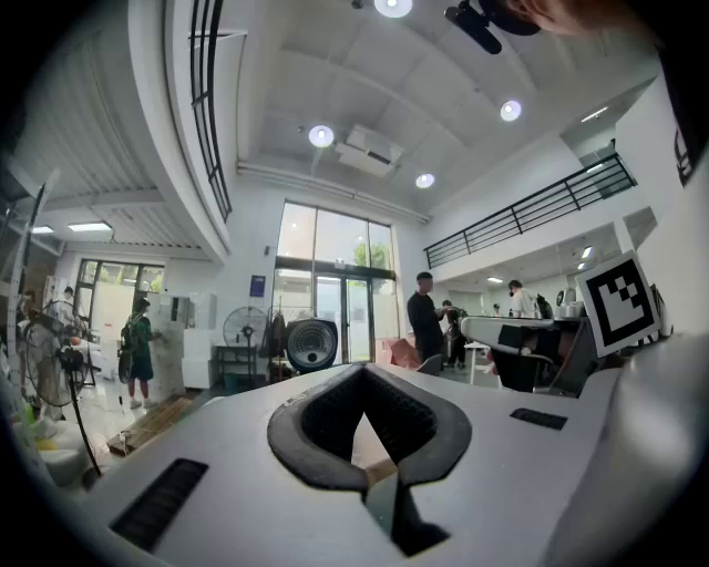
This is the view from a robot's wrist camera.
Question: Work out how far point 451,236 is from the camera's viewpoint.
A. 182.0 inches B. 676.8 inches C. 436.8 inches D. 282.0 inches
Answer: A

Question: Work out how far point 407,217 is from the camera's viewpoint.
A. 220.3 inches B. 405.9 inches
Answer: A

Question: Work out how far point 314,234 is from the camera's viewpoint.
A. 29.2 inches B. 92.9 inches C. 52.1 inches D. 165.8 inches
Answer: D

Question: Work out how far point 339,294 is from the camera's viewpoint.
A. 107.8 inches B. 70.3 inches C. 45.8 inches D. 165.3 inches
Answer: D

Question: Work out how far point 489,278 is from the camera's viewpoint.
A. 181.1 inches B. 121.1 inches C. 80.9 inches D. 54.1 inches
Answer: A

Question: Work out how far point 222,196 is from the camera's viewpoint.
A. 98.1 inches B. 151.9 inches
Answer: A

